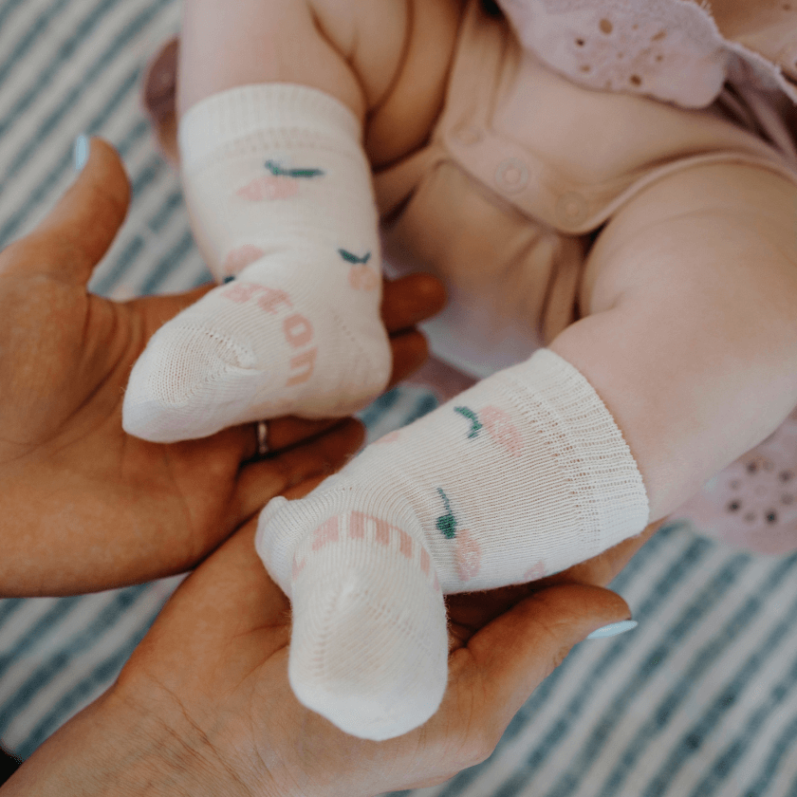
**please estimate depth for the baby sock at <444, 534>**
About 26.8 cm from the camera.

